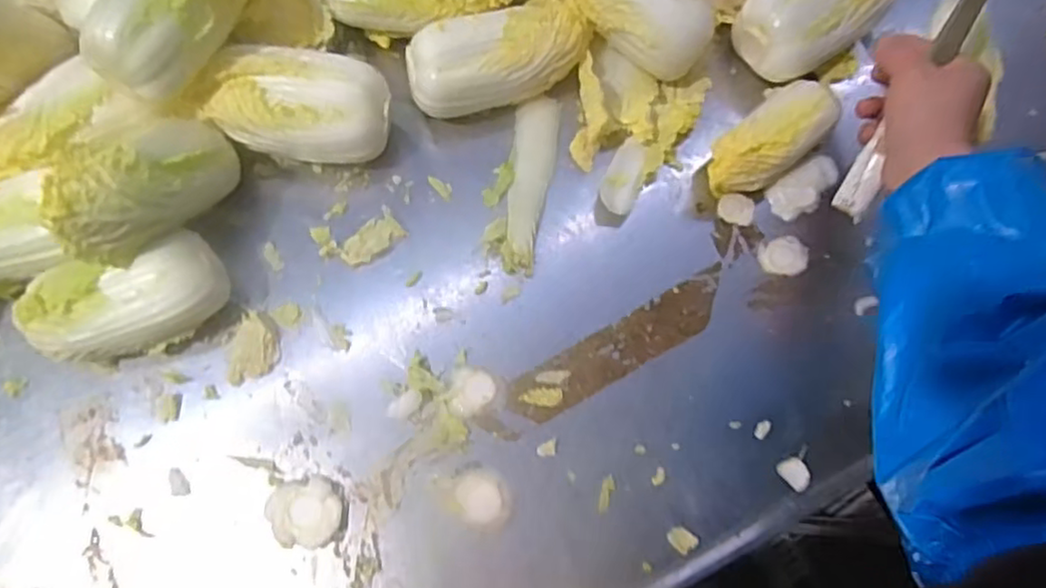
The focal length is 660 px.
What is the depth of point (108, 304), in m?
0.45
